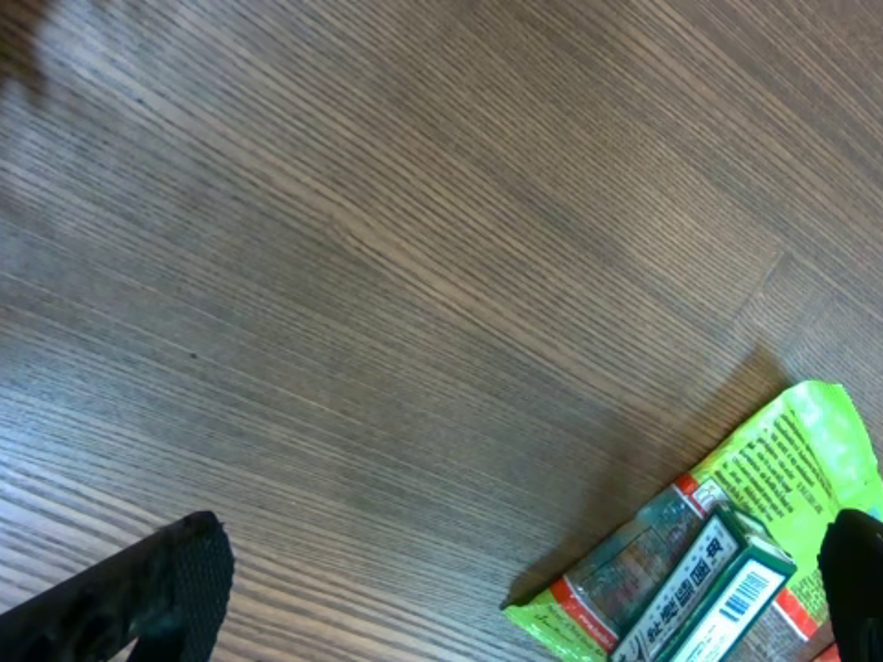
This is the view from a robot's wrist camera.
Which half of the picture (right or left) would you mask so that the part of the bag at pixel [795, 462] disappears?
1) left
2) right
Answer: 2) right
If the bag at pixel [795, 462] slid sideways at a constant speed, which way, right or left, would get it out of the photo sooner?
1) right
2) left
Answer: 1) right
